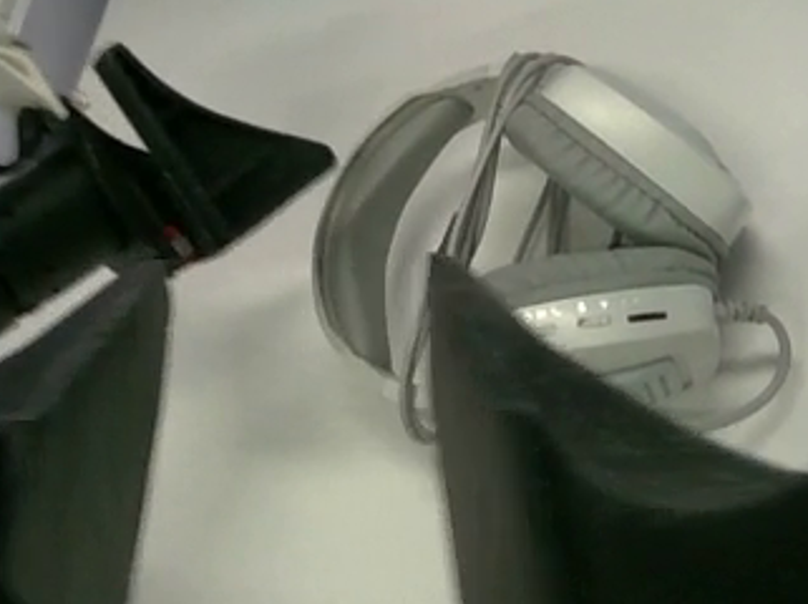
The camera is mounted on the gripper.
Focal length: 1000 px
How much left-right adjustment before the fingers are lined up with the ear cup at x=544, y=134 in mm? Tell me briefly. Looks like 97 millimetres right.
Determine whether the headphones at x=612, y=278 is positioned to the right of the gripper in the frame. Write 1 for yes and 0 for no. 1
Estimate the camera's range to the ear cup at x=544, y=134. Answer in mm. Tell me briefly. Close to 421 millimetres.
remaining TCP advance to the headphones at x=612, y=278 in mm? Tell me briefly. 125 millimetres ahead.
